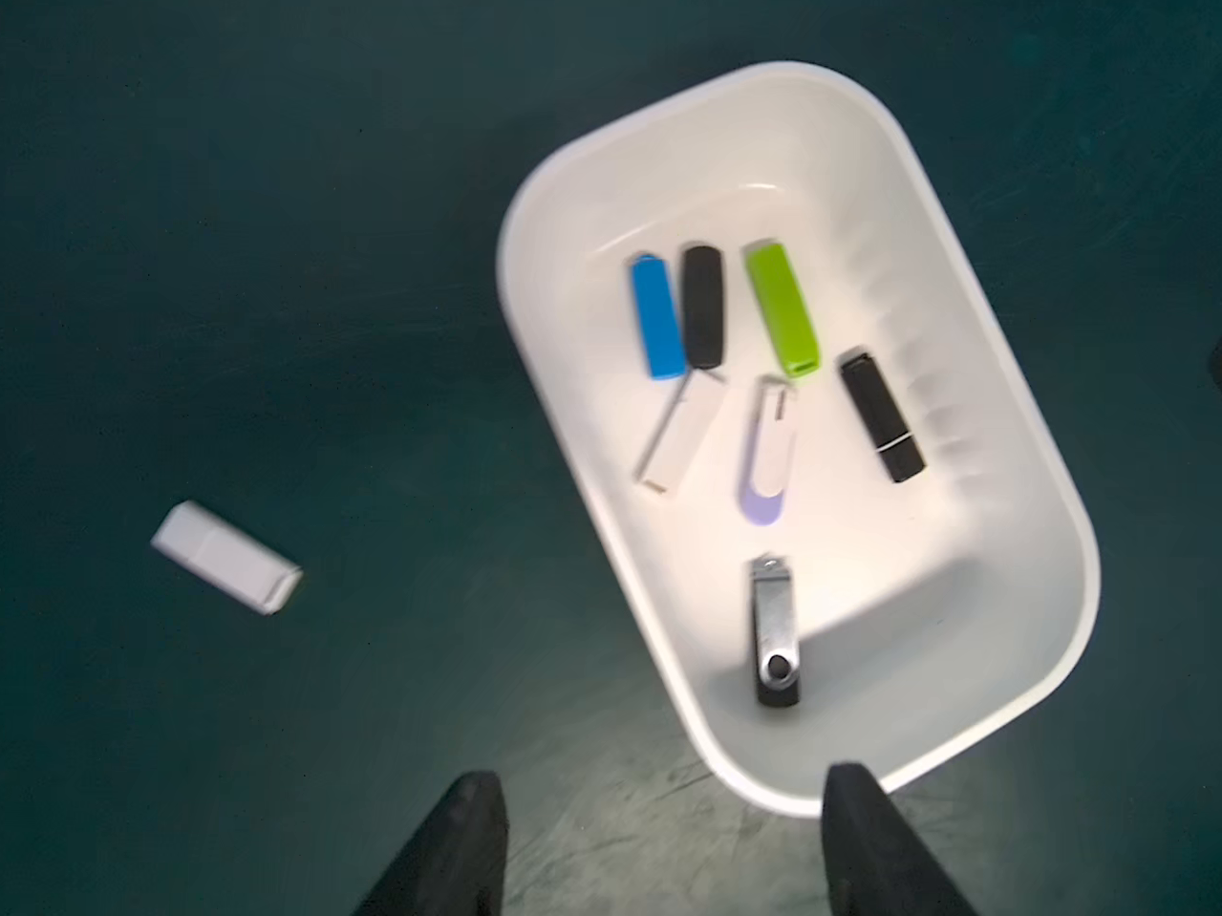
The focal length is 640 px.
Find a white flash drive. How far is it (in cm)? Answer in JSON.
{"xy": [699, 395], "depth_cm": 28.7}
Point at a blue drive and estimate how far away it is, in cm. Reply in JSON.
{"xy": [661, 335], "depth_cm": 28.3}
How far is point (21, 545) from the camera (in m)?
0.26
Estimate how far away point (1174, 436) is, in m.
0.31
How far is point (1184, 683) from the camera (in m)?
0.30
